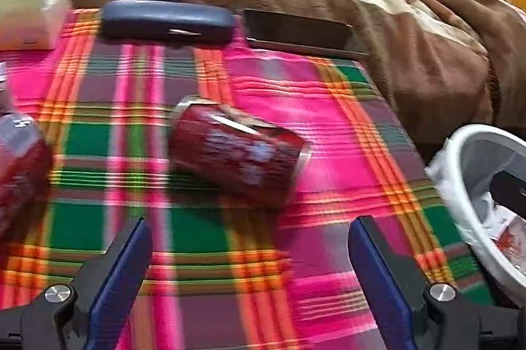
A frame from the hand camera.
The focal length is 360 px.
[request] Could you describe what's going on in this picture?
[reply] A gripper with two open jaws is reaching over a bright plaid cloth toward a red can lying on its side. Another red object is partly visible at the left edge, and a dark blue case and a dark flat object sit near the back. Brown fabric and a white bin are off to the right.
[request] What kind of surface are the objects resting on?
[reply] A table with a colourful patterned cloth
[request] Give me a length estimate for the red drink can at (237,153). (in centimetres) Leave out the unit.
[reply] 8
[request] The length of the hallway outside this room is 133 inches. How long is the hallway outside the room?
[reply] The hallway outside is 133 inches long.
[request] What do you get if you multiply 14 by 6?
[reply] Multiplying 14 by 6 gives 84.
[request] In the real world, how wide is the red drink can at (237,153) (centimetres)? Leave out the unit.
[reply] 5
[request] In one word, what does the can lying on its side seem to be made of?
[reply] Metal
